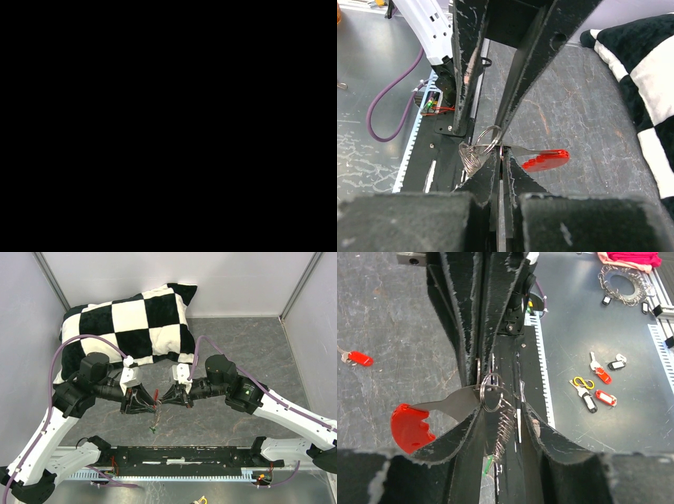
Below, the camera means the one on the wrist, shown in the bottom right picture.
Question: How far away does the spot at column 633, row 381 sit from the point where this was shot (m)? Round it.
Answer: Approximately 0.57 meters.

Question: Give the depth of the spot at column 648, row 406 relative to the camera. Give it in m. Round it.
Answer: Approximately 0.54 meters.

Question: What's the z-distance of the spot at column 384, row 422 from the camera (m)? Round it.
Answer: Approximately 0.42 meters.

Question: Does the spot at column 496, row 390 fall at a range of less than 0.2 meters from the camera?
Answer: Yes.

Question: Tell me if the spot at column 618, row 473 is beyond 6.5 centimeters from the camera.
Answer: No.

